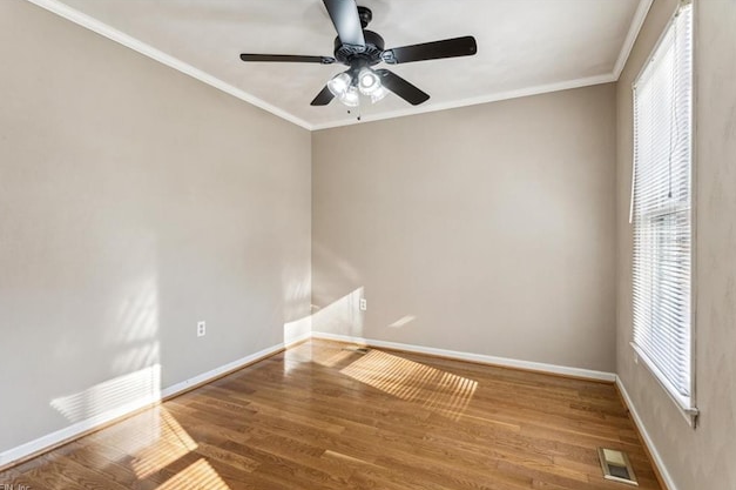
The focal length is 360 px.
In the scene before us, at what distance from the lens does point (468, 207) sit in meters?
3.57

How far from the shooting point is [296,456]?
2055mm

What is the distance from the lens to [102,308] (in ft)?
7.74

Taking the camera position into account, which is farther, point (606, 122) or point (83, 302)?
point (606, 122)

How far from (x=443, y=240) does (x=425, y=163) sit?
0.82 meters

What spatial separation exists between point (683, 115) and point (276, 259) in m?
3.38

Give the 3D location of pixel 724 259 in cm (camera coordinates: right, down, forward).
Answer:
(122, 5, 123)

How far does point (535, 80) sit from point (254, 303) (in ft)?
10.9

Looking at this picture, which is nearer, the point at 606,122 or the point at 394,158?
the point at 606,122

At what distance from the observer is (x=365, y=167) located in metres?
4.08

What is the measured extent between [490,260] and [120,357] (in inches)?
123

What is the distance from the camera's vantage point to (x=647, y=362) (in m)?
2.04

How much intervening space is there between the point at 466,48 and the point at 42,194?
2.50m

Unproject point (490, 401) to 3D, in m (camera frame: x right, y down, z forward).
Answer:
(0.93, 1.19, 2.74)

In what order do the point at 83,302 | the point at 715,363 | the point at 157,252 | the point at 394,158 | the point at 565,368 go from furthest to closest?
1. the point at 394,158
2. the point at 565,368
3. the point at 157,252
4. the point at 83,302
5. the point at 715,363

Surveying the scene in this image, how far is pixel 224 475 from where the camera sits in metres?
1.89

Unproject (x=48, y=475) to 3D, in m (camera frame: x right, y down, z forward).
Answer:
(-1.68, 1.21, 1.88)

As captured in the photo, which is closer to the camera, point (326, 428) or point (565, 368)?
point (326, 428)

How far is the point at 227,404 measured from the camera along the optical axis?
2690mm

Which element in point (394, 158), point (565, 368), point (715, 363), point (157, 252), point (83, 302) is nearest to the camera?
point (715, 363)

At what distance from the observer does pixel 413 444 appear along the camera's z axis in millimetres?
2174

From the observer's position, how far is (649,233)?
215cm

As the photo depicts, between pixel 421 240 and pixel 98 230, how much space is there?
2.74m
